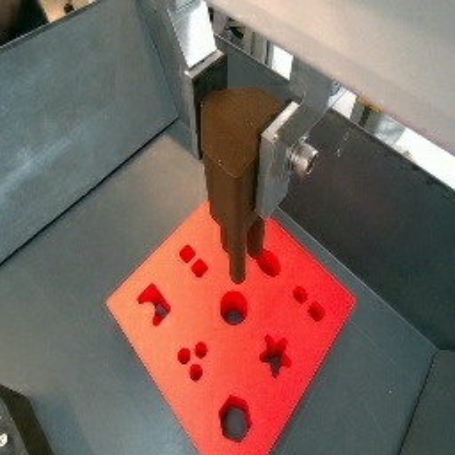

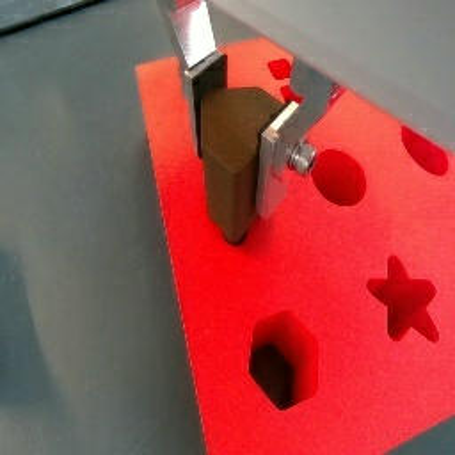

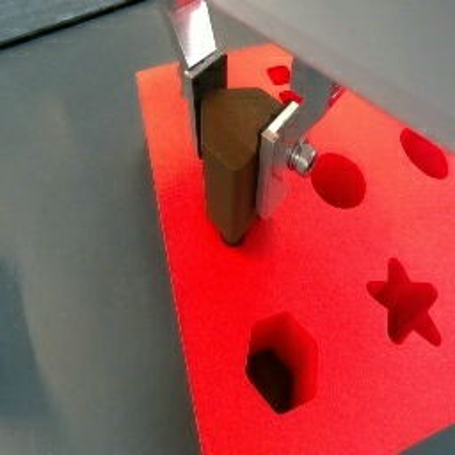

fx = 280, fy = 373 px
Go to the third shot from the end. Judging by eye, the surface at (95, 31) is 47.6 centimetres from the camera.
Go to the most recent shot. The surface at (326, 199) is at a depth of 19.7 centimetres.
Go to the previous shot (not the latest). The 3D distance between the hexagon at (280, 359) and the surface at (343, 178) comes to 10.3 centimetres.
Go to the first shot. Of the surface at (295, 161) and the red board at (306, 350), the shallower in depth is the surface at (295, 161).
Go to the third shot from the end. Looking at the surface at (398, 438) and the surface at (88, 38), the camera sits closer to the surface at (398, 438).
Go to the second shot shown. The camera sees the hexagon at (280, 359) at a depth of 17.7 centimetres.
